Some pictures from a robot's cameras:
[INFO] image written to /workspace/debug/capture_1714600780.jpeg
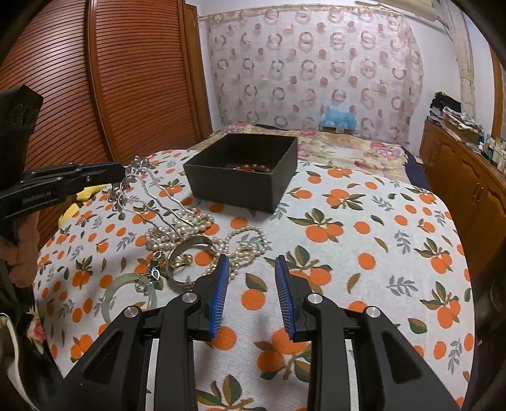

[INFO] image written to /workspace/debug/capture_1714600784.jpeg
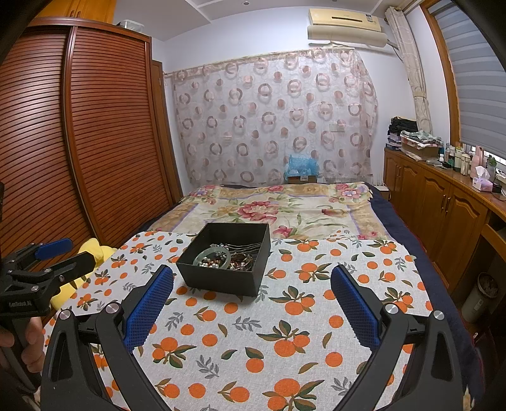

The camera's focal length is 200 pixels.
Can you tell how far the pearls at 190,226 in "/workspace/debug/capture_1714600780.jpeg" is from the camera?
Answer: 23 cm
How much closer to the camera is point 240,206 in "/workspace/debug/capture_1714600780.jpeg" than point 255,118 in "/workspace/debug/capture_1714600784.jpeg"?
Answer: 169 cm
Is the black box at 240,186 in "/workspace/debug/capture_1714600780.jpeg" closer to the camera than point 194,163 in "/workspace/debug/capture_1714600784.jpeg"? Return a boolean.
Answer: true
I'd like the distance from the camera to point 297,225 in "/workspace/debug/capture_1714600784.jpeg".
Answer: 98 cm
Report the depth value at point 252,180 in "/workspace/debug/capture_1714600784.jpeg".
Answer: 226 cm
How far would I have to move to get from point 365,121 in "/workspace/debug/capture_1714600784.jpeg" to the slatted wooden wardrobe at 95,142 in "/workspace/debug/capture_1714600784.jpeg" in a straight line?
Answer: 231 cm
